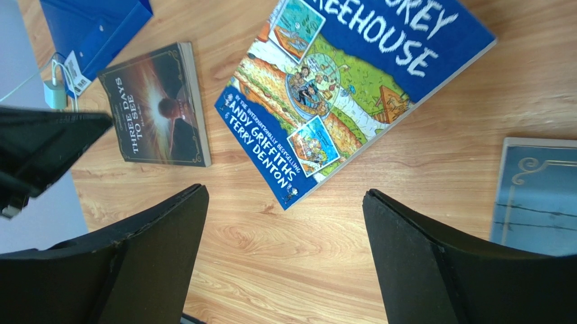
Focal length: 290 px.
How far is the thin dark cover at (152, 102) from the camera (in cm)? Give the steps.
True size ≈ 14.4 cm
Edges: (139, 56), (171, 164)
Apparent size = √((171 - 139)² + (164 - 56)²) = 113 px
Depth = focal length × true size / apparent size = 290 × 14.4 / 113 = 37.0 cm
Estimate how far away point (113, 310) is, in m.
0.073
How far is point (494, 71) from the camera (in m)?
0.177
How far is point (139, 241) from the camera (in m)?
0.085
